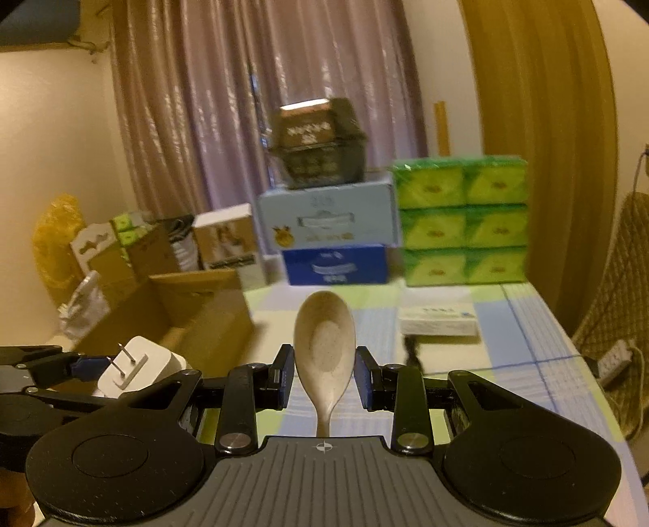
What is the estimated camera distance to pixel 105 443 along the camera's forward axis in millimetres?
46

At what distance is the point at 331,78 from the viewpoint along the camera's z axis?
1298 mm

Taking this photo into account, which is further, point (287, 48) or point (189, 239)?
point (189, 239)

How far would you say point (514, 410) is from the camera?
6.1cm

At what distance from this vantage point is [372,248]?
613 mm

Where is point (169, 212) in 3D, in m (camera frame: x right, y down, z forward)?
(-1.041, -0.457, 1.830)

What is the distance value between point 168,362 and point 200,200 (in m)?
1.684

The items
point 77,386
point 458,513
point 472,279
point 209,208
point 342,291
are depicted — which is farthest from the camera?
point 209,208

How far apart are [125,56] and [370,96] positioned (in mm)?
1667

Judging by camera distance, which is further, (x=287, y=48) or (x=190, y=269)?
(x=190, y=269)

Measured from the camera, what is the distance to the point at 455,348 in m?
0.435

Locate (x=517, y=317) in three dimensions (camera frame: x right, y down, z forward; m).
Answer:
(0.348, 0.067, 0.462)

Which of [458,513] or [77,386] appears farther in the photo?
[77,386]

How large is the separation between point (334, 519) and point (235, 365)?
19.08 inches

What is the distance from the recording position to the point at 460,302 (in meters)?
0.538

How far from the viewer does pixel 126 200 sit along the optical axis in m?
1.773

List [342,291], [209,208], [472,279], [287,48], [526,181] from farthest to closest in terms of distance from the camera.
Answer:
1. [209,208]
2. [287,48]
3. [342,291]
4. [472,279]
5. [526,181]

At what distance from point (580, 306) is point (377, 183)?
87.3 cm

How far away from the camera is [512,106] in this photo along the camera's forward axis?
1.847 feet

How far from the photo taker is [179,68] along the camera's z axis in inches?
51.21

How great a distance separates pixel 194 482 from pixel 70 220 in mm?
1756

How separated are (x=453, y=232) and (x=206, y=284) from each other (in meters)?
0.477

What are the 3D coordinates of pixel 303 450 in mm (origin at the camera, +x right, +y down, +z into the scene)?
(-4, 35, 55)
